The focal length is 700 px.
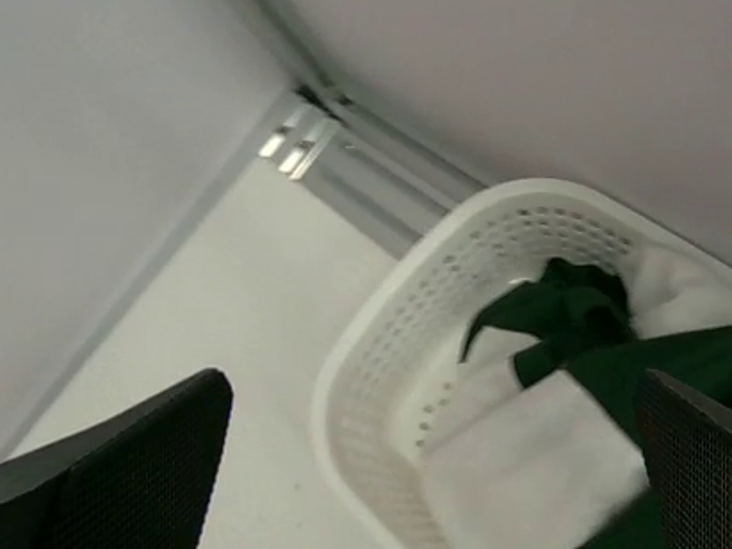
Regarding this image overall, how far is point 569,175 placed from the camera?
0.444m

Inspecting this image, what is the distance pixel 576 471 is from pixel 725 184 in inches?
6.04

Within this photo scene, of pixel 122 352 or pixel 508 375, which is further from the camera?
pixel 122 352

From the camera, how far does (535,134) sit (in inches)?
17.05

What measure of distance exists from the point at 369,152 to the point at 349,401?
0.834 ft

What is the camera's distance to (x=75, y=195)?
568mm

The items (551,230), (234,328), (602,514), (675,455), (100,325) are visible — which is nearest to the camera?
(675,455)

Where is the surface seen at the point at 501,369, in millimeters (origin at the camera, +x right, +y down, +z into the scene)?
(78, 55, 393)

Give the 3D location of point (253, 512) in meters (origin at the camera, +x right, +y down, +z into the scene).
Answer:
(-0.083, 0.177, 0.522)

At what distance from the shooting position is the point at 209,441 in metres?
0.142

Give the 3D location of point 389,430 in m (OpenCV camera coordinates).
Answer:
(0.016, 0.107, 0.476)

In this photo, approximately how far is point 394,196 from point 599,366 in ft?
0.938

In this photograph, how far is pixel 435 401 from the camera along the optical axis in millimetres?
486

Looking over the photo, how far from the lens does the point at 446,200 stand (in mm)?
569

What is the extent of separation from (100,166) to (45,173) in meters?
0.042

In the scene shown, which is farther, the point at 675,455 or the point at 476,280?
the point at 476,280

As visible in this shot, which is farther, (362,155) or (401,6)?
(362,155)

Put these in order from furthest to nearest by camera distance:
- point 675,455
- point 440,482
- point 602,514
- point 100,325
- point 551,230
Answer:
point 100,325 > point 551,230 > point 440,482 > point 602,514 > point 675,455

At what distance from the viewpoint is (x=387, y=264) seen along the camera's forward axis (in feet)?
1.799

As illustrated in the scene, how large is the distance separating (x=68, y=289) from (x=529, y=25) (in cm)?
45.4

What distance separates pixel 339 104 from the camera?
0.648 m

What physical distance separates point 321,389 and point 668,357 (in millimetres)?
207

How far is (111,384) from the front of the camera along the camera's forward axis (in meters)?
0.618
